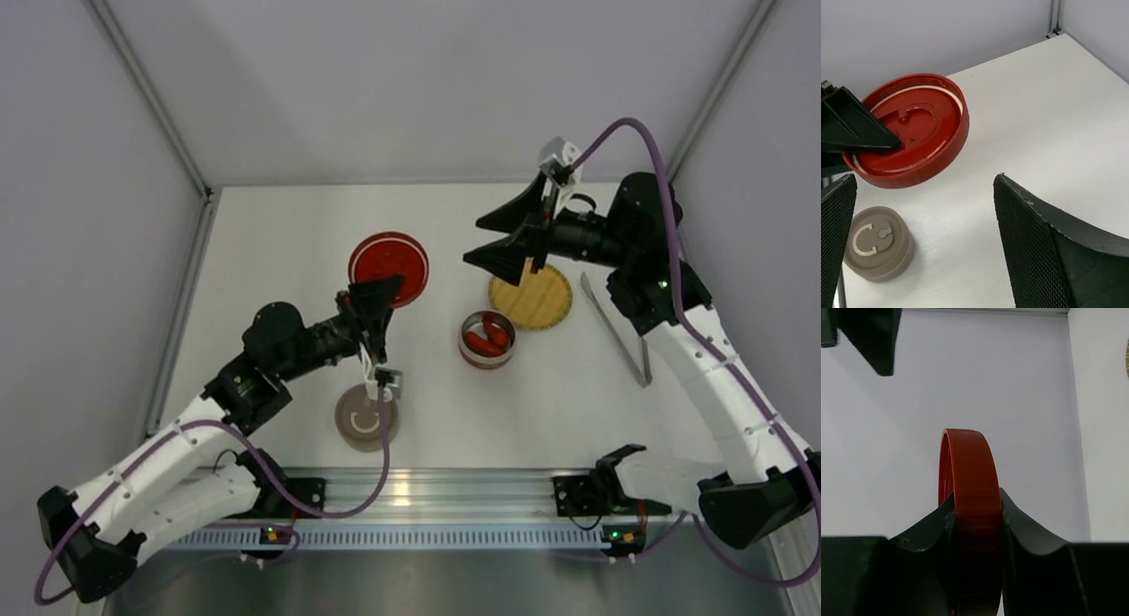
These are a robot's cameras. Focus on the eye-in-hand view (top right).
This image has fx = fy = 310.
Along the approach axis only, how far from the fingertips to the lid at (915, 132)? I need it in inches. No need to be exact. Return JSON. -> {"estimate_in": 4}
